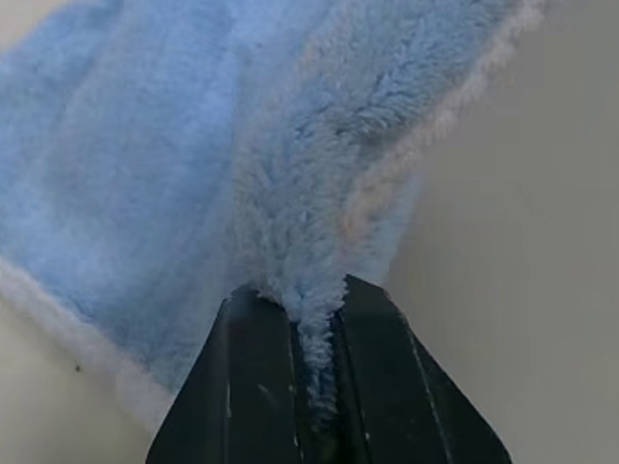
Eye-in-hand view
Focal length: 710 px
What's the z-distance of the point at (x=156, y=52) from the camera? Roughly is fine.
About 16 cm
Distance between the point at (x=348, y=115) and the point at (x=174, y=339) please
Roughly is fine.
About 6 cm
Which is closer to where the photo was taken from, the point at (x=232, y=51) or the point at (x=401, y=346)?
The point at (x=401, y=346)
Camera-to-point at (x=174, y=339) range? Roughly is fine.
About 13 cm
